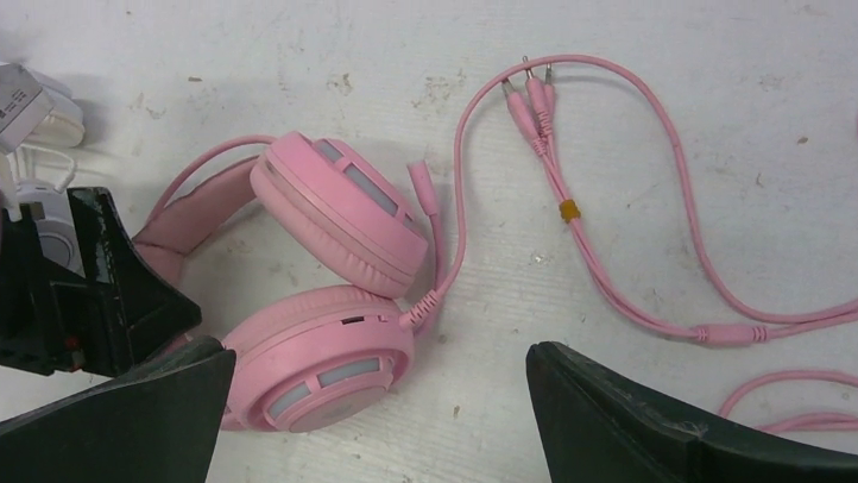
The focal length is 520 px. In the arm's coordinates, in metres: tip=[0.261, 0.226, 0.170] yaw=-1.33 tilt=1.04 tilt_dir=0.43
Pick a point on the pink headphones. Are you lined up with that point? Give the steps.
Pink headphones: pixel (326, 345)
Going straight down, the gripper lands at: (467, 351)
Gap right in the image ~ -0.050 m
Gap up in the image ~ 0.002 m
Image right, in the arm's axes = (cos(yaw), sin(yaw)) = (cos(-1.33), sin(-1.33)) = (0.238, -0.971)
Image up, in the arm's axes = (-sin(yaw), cos(yaw)) = (0.971, 0.238)
Move = gap right * image right + gap up * image up = -0.050 * (0.238, -0.971) + 0.002 * (0.971, 0.238) = (-0.010, 0.049) m
Goal = tip + move = (0.261, 0.226) + (-0.010, 0.049) = (0.251, 0.275) m
Distance to move = sqrt((-0.010)**2 + 0.049**2) = 0.050 m
Lined up (within 0.02 m)? 0.050 >= 0.02, so no
